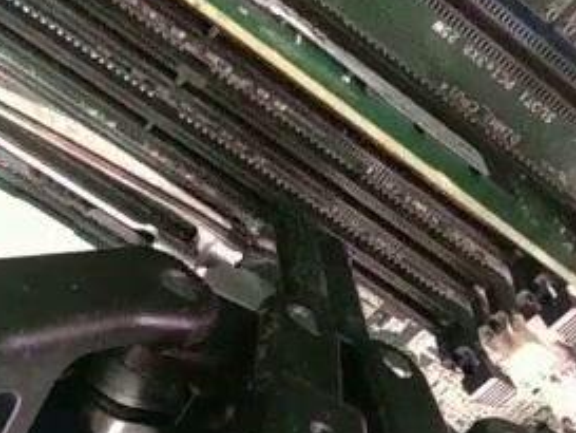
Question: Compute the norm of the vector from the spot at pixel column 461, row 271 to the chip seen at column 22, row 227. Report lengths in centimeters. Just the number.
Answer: 8.6

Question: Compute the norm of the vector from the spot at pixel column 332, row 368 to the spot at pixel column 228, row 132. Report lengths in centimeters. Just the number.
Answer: 5.8

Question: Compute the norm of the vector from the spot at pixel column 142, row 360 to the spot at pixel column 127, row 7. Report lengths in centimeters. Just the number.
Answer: 6.5

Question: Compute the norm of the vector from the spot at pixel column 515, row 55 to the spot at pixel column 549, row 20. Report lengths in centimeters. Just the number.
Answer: 1.1

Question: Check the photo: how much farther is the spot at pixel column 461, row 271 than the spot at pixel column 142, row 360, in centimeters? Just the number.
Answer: 5.8

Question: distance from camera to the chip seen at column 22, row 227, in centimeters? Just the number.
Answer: 15.9

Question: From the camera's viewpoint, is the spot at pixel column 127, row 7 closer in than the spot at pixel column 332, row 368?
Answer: no

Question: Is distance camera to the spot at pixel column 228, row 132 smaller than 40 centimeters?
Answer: yes

